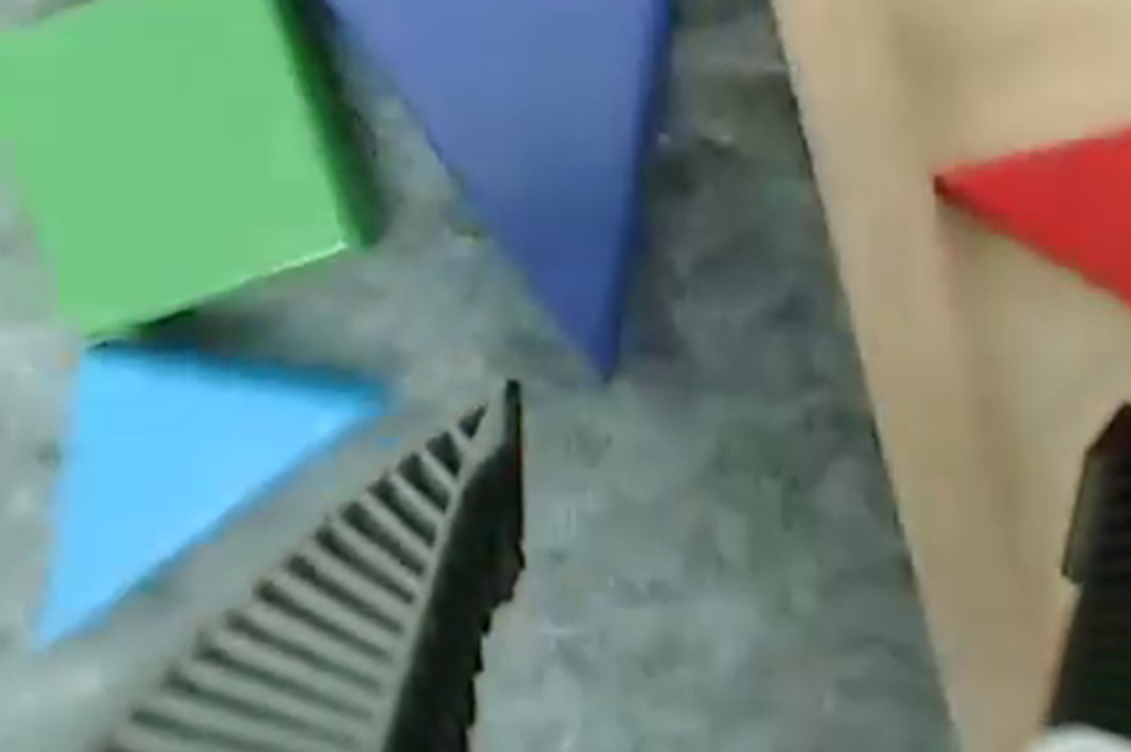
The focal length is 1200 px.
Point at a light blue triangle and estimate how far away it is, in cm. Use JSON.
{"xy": [161, 452], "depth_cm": 13.3}
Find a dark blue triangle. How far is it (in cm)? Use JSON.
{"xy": [513, 78], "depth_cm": 13.0}
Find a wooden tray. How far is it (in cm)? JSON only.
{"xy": [830, 94], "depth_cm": 12.7}
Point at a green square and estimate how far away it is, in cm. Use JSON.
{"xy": [161, 132], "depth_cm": 13.1}
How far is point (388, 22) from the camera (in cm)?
13.1
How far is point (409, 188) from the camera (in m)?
0.140
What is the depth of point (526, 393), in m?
0.140
